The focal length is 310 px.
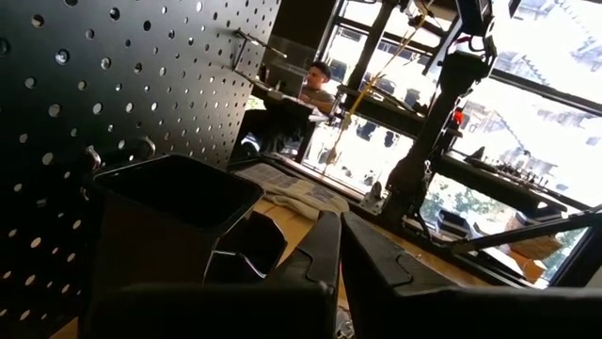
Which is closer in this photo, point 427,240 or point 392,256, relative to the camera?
point 392,256

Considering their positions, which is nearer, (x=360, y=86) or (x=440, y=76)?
(x=440, y=76)

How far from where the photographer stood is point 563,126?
2.82 m

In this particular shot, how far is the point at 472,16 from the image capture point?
53.6cm

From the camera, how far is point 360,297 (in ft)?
0.25

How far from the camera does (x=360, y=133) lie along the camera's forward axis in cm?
280.9

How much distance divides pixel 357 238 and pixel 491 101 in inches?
140.46

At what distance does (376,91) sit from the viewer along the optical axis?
1.10m

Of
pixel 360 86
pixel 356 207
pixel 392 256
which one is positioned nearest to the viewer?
pixel 392 256

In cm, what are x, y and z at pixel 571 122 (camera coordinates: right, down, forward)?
(248.1, -46.0, 279.1)

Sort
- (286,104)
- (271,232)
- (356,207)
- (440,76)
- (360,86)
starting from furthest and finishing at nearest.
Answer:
1. (286,104)
2. (360,86)
3. (356,207)
4. (440,76)
5. (271,232)

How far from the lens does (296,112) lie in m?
2.16

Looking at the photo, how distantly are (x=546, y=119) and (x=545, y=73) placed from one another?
42.0cm

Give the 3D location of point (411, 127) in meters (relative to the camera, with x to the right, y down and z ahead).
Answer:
(0.368, -0.153, 1.038)

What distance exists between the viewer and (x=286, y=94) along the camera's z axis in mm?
2408

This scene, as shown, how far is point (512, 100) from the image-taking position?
2.96 meters

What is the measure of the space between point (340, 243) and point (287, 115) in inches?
93.24

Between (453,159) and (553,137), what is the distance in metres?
2.74

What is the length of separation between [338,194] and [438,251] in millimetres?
269

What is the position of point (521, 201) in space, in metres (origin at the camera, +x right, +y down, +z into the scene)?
(0.632, 0.085, 0.874)

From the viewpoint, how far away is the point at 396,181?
0.71 metres

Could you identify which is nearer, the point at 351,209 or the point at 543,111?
the point at 351,209

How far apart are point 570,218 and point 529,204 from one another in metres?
0.28
